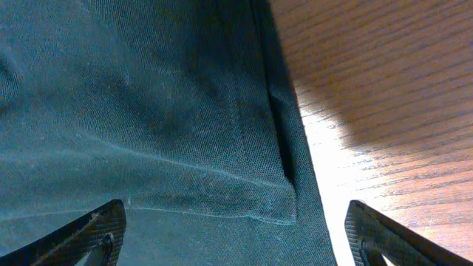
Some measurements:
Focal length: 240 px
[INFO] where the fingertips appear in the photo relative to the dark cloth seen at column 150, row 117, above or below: below
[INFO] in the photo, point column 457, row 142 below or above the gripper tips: above
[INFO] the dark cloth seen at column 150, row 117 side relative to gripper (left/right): left
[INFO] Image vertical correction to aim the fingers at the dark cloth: up
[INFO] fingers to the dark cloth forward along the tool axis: 58 millimetres
